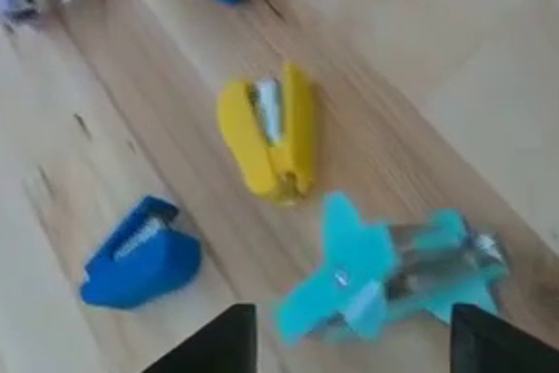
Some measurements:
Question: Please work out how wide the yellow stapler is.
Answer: approximately 24 millimeters

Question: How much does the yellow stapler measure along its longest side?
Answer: approximately 37 millimeters

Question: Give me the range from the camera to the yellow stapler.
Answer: approximately 180 millimeters

